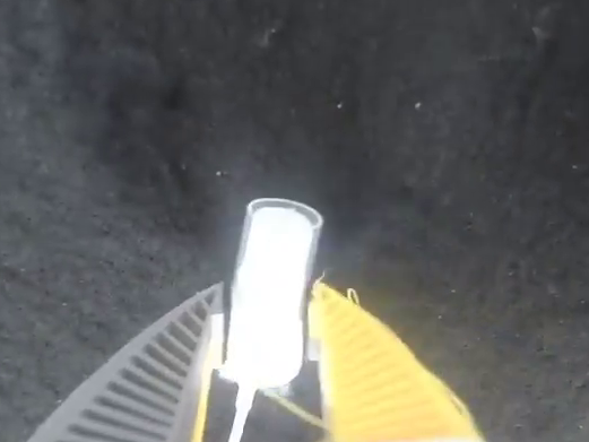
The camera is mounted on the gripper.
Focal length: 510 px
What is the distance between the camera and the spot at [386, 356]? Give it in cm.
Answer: 10.2
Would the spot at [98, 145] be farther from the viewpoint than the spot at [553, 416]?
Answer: No.
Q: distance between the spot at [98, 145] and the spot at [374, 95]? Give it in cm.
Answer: 6.1
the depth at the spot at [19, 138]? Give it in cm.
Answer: 11.0
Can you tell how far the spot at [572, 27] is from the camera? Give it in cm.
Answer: 10.9
